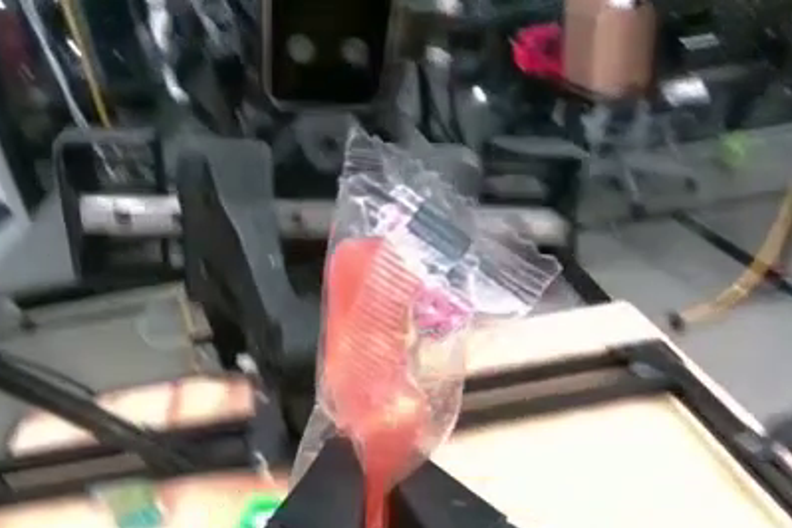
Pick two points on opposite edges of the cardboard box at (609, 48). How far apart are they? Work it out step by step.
Actual size ≈ 30.0 cm
Edge pixels: (564, 48), (654, 48)
Size in the image = 654 − 564 = 90 px
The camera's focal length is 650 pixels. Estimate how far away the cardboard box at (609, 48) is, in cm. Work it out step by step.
Distance = focal length × actual size / size in the image = 650 × 30.0 / 90 = 216.7 cm
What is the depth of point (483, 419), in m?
0.65
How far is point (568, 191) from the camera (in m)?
0.23
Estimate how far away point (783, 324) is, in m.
2.14
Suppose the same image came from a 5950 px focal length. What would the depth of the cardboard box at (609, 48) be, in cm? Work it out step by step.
Distance = focal length × actual size / size in the image = 5950 × 30.0 / 90 = 1983.3 cm
